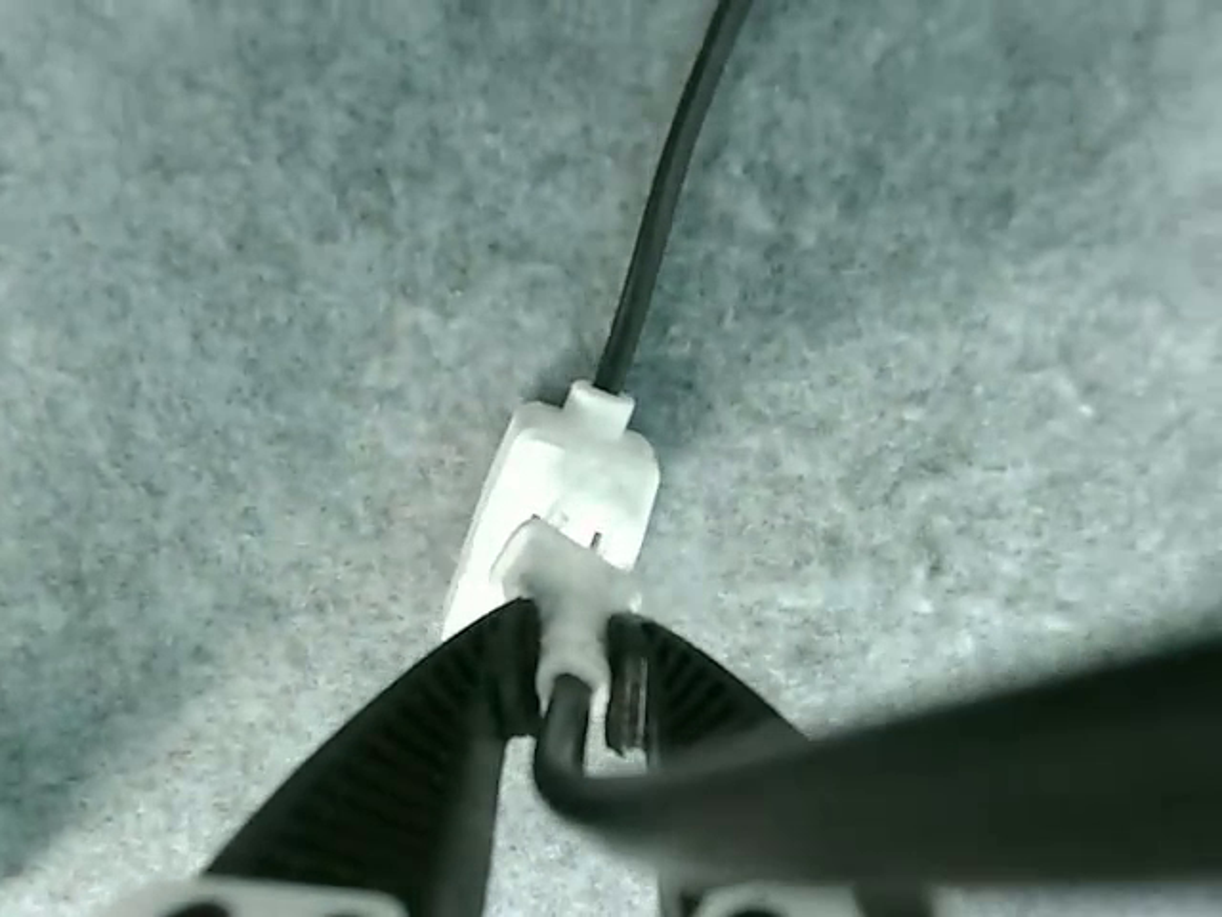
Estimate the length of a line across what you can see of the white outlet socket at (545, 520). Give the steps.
True size: about 2.8 cm
Opposite edges: (481, 498), (638, 553)
Apparent size = sqrt((638 - 481)^2 + (553 - 498)^2) = 166 px
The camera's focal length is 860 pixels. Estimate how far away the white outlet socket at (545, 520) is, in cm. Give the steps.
Depth = focal length * true size / apparent size = 860 * 2.8 / 166 = 14.5 cm
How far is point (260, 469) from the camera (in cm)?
16.7
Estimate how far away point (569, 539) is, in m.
0.140
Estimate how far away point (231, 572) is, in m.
0.175
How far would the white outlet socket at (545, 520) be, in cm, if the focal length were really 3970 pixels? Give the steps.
Depth = focal length * true size / apparent size = 3970 * 2.8 / 166 = 67.0 cm
